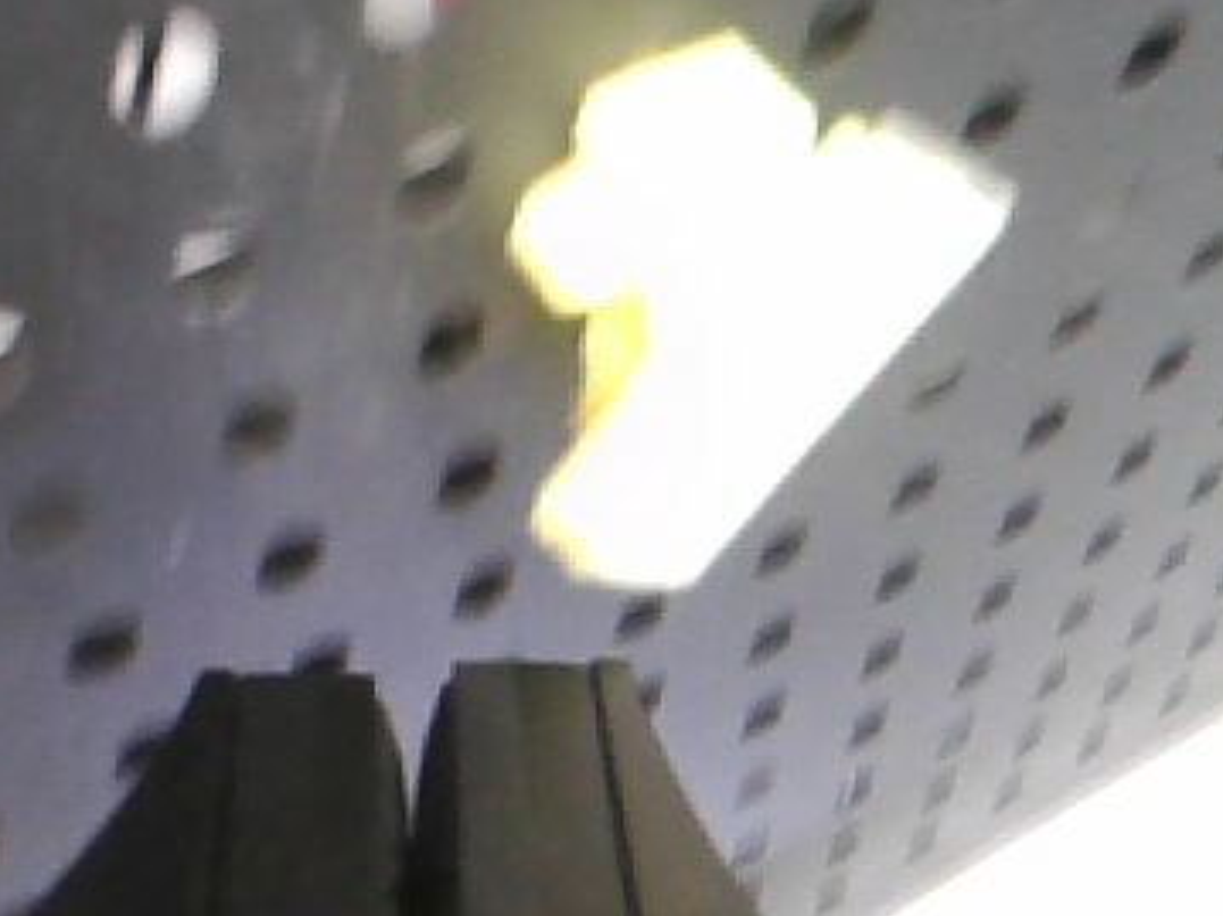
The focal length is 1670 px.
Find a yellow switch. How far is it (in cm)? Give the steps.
Location: (747, 260)
Edges: (553, 169), (835, 415)
Span in pixels = √((835 - 553)² + (415 - 169)²) = 374 px
Real span ≈ 2.7 cm
Depth = focal length · real span / span in pixels = 1670 · 2.7 / 374 = 12.1 cm
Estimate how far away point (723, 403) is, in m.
0.118
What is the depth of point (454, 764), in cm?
9.5
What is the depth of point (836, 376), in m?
0.120
